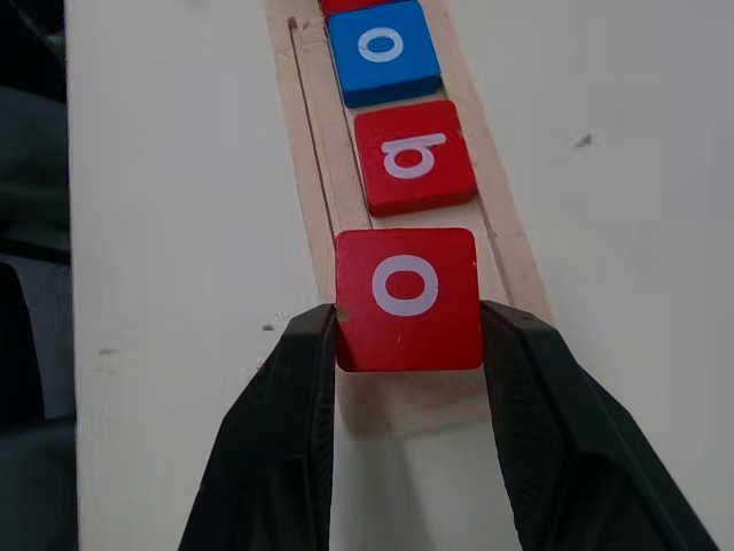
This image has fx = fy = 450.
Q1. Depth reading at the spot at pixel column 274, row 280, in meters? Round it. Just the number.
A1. 0.15

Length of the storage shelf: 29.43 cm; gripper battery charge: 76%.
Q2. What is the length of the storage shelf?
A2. 29.43 cm

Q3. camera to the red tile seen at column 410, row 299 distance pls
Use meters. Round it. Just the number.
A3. 0.10

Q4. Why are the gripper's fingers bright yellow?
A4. They aren't yellow; they're black.

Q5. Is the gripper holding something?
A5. Yes, the gripper is holding a tile between its two fingers.

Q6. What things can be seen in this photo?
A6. A black gripper, red and blue lettered tiles, a wooden tray and a white tabletop are in view.

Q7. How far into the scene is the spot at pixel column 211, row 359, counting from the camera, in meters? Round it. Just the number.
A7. 0.14

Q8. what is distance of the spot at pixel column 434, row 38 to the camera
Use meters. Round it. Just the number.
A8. 0.16

